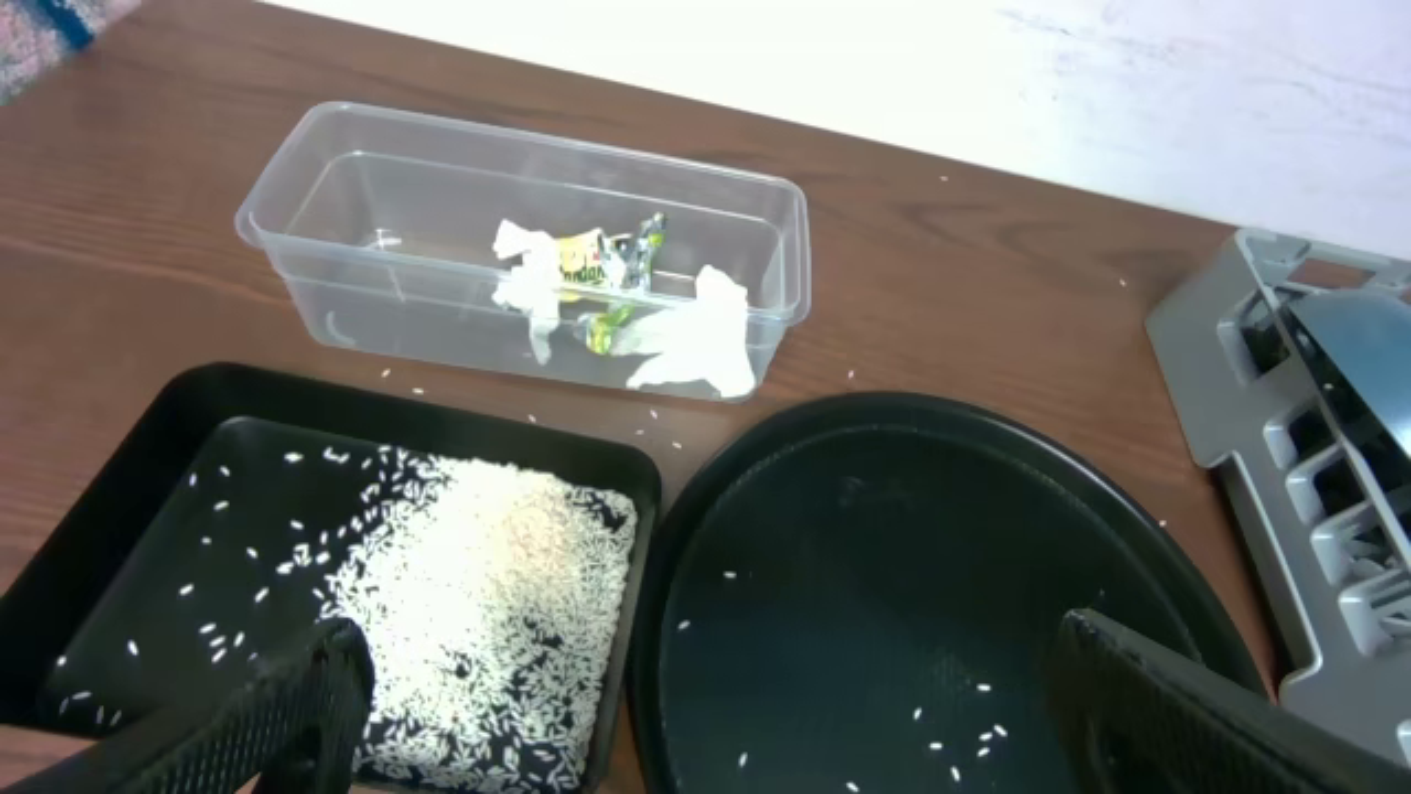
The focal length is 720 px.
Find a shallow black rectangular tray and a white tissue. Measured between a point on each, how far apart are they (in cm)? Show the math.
Shallow black rectangular tray: pixel (232, 411), depth ≈ 41.1 cm
White tissue: pixel (688, 338), depth ≈ 43.7 cm
Offset across the image ≈ 26.7 cm
Depth offset = 43.7 − 41.1 = 2.6 cm
Distance = √(offset across the image² + depth offset²) = √(26.7² + 2.6²) = 26.8 cm
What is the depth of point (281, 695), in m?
0.077
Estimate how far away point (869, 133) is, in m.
0.697
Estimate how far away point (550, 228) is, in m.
0.509
